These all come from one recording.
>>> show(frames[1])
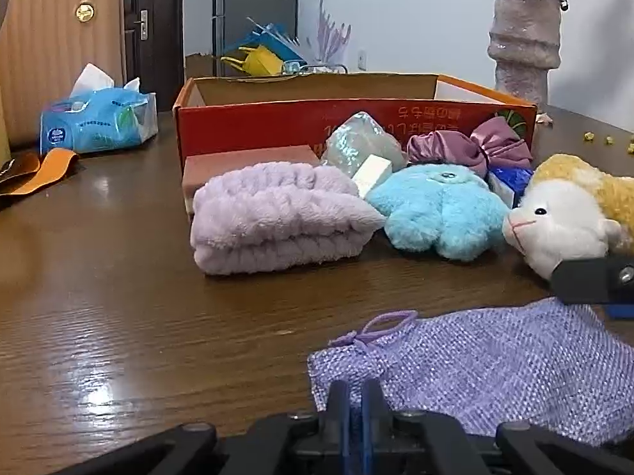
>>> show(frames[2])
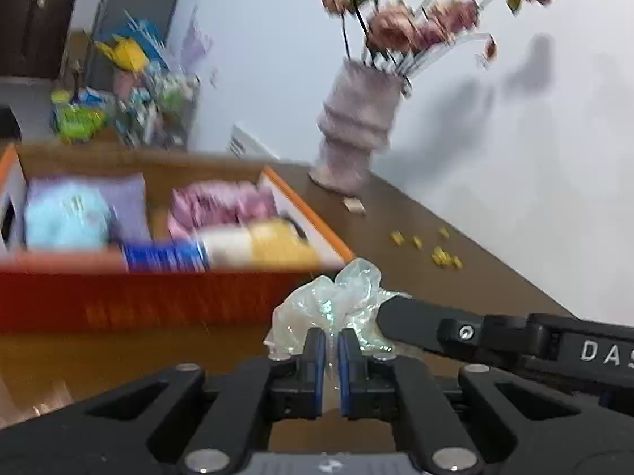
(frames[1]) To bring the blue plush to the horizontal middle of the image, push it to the left.
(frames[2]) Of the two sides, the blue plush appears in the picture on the left.
